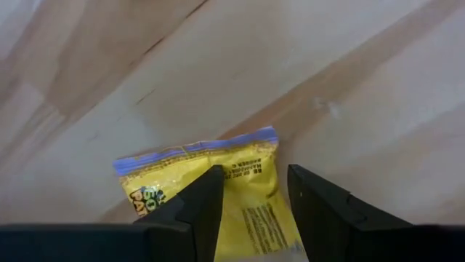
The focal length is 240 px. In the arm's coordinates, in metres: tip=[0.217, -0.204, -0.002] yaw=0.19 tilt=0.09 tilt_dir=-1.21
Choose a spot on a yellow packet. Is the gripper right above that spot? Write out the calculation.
Yellow packet: pixel (245, 193)
Where the gripper would land: (256, 174)
Offset right in the picture ≈ -0.006 m
Offset up in the picture ≈ -0.009 m
Picture right, in the arm's axes = (cos(yaw), sin(yaw)) = (cos(0.19), sin(0.19)) = (0.982, 0.189)
Picture up, in the arm's axes = (-sin(yaw), cos(yaw)) = (-0.189, 0.982)
Move = offset right × picture right + offset up × picture up = -0.006 × (0.982, 0.189) + (-0.009) × (-0.189, 0.982) = (-0.004, -0.010) m
Goal = tip + move = (0.217, -0.204) + (-0.004, -0.010) = (0.213, -0.214) m
Length of the move = √((-0.004)² + (-0.010)²) = 0.011 m
Lined up (within 0.02 m)? 0.011 < 0.02, so yes
